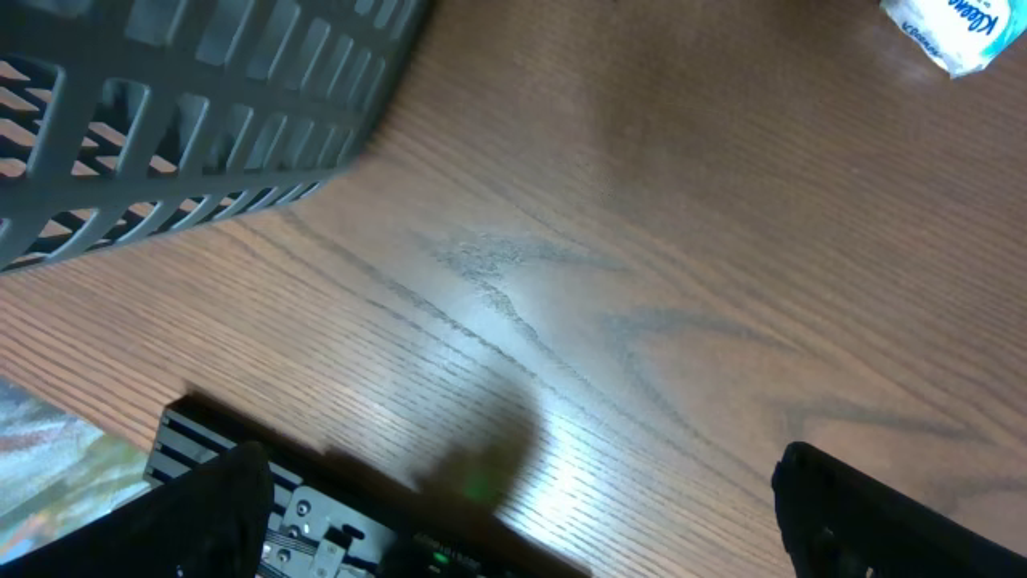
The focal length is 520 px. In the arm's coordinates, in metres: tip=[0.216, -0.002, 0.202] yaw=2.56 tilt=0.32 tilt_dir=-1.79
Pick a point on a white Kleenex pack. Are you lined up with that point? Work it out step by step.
White Kleenex pack: pixel (965, 31)
Going straight down, the gripper lands at: (558, 292)
Error right in the picture: about 0.181 m
Error up in the picture: about 0.130 m
Picture right, in the arm's axes = (cos(yaw), sin(yaw)) = (cos(2.56), sin(2.56)) = (-0.836, 0.549)
Picture up, in the arm's axes = (-sin(yaw), cos(yaw)) = (-0.549, -0.836)
Move = error right * picture right + error up * picture up = 0.181 * (-0.836, 0.549) + 0.130 * (-0.549, -0.836) = (-0.223, -0.009) m
New position = tip + move = (0.216, -0.002) + (-0.223, -0.009) = (-0.007, -0.011) m
Distance to move = sqrt((-0.223)^2 + (-0.009)^2) = 0.223 m
Lined up (within 0.02 m)? 0.223 >= 0.02, so no
